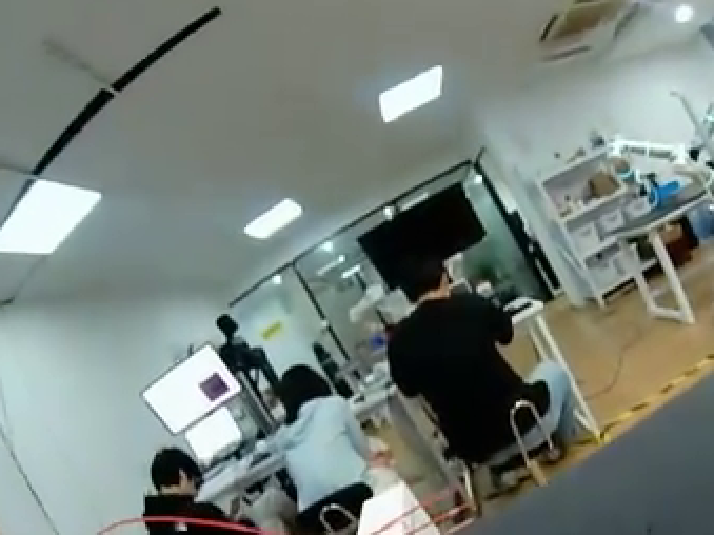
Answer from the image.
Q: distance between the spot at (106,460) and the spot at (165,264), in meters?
2.154
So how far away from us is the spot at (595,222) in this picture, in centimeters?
422.5
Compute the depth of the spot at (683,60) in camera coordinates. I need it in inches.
153.2
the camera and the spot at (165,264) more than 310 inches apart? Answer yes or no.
no
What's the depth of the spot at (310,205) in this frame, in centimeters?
523.0
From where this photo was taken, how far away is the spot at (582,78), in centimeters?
431.8
